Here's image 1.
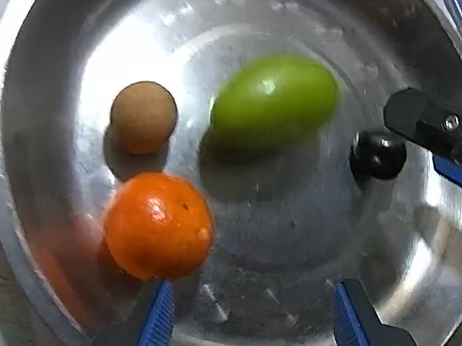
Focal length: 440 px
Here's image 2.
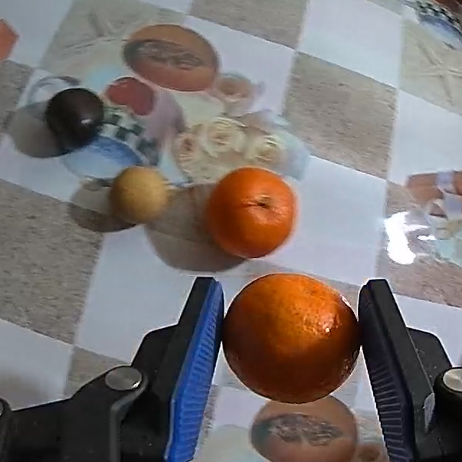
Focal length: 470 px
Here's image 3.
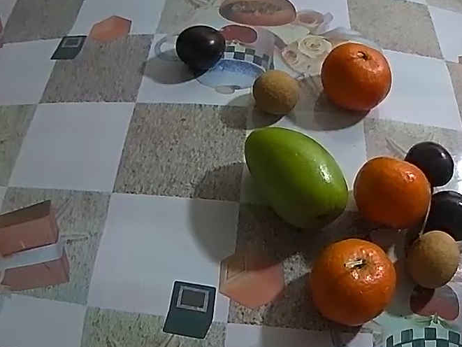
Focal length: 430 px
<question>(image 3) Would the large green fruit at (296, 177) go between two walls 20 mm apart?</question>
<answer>Nope.</answer>
